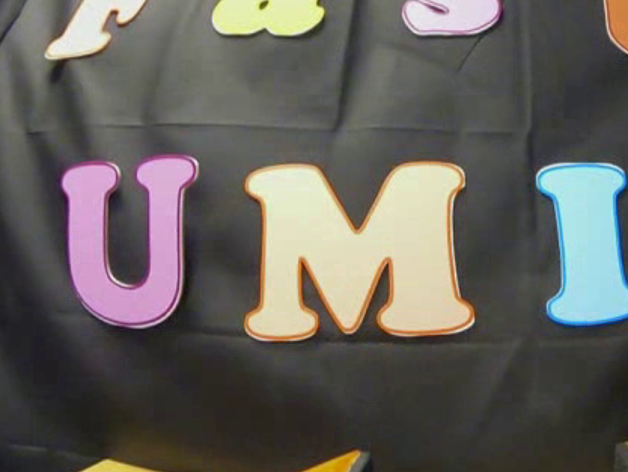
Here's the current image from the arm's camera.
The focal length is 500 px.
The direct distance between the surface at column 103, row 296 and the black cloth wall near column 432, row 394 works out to 560 millimetres.
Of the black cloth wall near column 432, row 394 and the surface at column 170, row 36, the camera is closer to the black cloth wall near column 432, row 394.
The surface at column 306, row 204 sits 725 millimetres from the camera.
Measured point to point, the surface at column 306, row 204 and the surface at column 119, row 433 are 575 millimetres apart.
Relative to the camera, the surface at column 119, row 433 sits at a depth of 760 millimetres.
